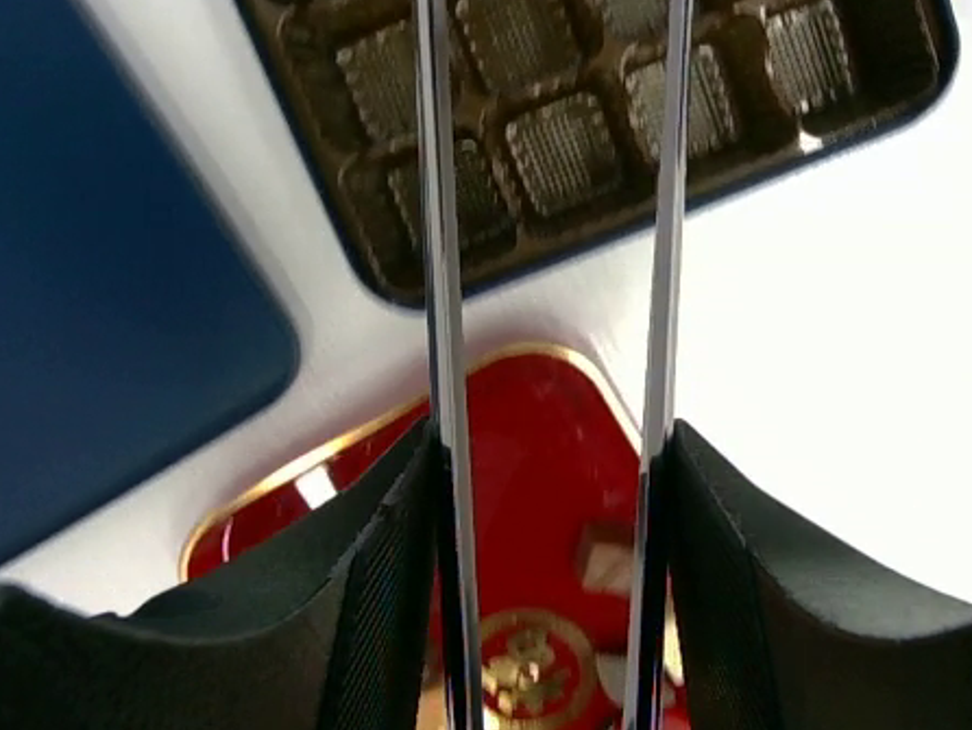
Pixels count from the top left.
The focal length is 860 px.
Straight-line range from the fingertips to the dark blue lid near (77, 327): 22.8 cm.
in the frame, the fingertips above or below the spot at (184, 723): Above.
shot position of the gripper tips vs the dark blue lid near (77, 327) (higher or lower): Lower.
